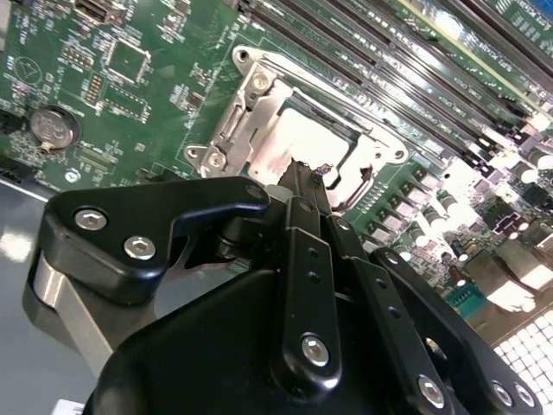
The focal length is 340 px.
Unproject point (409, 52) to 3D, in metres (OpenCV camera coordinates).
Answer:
(0.061, -0.069, 0.154)

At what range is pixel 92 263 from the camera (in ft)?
0.218

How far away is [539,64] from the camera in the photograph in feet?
0.515

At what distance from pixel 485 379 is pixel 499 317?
0.163 metres

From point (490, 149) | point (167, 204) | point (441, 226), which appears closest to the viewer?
point (167, 204)

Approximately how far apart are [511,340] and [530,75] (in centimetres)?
14.9

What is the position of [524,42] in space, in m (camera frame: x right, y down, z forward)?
(0.112, -0.073, 0.152)

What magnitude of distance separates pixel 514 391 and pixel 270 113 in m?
0.135

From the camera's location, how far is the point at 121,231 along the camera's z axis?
73mm

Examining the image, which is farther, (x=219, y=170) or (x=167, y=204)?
(x=219, y=170)

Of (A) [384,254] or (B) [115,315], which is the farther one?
(A) [384,254]

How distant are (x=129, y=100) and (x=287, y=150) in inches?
3.23

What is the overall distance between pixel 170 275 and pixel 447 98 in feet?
0.495

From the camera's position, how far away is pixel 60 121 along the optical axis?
167 millimetres

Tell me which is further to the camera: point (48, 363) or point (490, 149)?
point (48, 363)

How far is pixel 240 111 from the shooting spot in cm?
16.4

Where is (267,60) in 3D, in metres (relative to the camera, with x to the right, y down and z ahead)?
(-0.004, -0.066, 0.155)

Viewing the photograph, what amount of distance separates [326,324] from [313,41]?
12.7cm

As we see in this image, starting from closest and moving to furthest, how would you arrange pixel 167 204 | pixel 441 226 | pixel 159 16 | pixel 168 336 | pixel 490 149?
1. pixel 168 336
2. pixel 167 204
3. pixel 159 16
4. pixel 490 149
5. pixel 441 226

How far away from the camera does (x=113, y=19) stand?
149mm

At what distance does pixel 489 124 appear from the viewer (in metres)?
0.170

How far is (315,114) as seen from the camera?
6.59 inches

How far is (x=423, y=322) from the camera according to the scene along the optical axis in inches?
3.93
